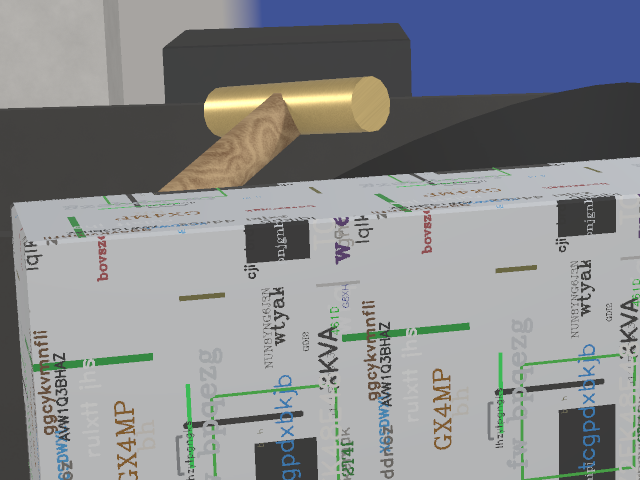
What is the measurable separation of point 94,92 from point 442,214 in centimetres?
261.8

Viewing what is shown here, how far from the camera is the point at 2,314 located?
554 mm

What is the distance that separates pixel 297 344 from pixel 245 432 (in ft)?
0.075

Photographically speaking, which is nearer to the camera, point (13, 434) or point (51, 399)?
point (51, 399)

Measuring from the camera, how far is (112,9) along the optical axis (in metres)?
3.021

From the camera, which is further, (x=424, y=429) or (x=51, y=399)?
(x=424, y=429)

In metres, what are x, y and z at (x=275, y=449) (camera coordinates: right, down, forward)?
(-0.010, 0.047, 0.362)

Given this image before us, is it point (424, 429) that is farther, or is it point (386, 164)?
point (386, 164)

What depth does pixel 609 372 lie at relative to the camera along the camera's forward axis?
37.9 centimetres

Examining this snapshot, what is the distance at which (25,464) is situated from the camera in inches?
22.24

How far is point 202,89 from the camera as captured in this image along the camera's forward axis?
12.377 ft

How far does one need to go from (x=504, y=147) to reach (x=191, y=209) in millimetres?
278

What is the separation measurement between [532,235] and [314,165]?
0.569 metres

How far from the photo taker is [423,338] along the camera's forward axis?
36.6 cm

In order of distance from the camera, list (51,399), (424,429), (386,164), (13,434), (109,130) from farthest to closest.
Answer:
(109,130) > (386,164) > (13,434) > (424,429) > (51,399)

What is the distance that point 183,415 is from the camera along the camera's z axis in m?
0.356

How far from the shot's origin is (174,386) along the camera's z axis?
354mm

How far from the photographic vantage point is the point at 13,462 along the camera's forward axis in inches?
22.24

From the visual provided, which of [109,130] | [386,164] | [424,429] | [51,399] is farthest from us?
[109,130]

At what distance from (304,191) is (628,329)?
8.4cm

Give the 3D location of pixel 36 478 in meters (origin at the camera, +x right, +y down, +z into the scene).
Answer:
(-0.065, 0.055, 0.371)

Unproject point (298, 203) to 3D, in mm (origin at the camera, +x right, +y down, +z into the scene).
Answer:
(-5, -9, 376)

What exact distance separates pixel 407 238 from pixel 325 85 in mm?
432
